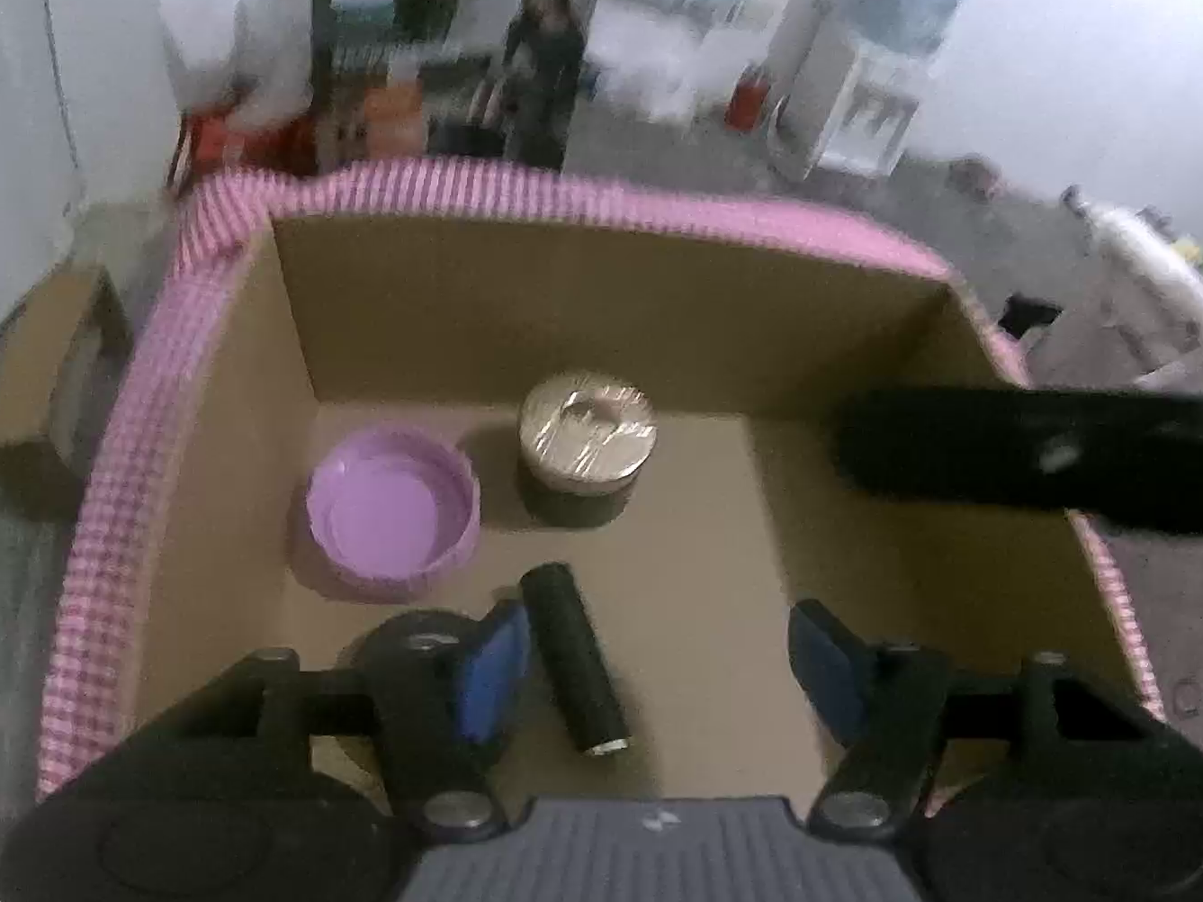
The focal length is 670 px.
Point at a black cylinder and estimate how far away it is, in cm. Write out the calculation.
Position in the image: (585, 693)
Opposite edges: (547, 670), (600, 651)
Size in pixels = sqrt((600 - 547)^2 + (670 - 651)^2) = 56 px
Actual size ≈ 2.1 cm
Depth = focal length * actual size / size in pixels = 670 * 2.1 / 56 = 25.1 cm
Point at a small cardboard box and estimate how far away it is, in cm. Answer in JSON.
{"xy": [429, 323], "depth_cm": 28.4}
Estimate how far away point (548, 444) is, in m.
0.273
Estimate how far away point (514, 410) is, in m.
0.332
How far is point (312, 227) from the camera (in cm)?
23.1
